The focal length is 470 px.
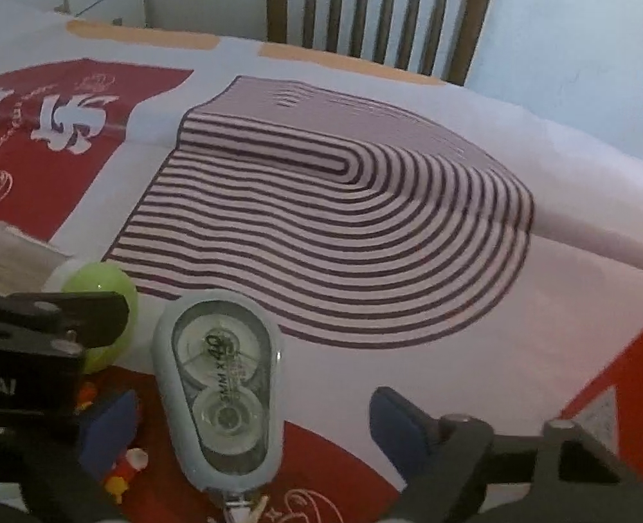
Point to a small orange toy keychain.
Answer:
[125,471]

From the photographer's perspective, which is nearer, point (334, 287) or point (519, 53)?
point (334, 287)

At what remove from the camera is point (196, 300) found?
183 mm

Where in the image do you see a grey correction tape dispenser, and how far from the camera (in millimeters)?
(225, 397), 163 millimeters

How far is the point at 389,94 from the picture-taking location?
0.35 meters

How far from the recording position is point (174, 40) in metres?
0.39

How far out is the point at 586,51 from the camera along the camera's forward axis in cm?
86.6

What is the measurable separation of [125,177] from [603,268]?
0.29 metres

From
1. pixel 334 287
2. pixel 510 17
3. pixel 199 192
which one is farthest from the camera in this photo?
pixel 510 17

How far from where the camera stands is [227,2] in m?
0.97

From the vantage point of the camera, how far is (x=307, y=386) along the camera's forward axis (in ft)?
0.63

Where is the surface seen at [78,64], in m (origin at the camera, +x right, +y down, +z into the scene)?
(-0.205, -0.176, 0.353)

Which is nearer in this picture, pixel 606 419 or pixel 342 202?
pixel 606 419

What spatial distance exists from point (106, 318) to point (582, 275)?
247 mm

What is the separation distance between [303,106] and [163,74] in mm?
121

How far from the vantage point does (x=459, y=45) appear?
90.9 centimetres

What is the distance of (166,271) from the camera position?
0.724ft

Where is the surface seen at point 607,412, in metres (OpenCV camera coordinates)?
(0.113, 0.055, 0.155)

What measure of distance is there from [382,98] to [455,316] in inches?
7.71
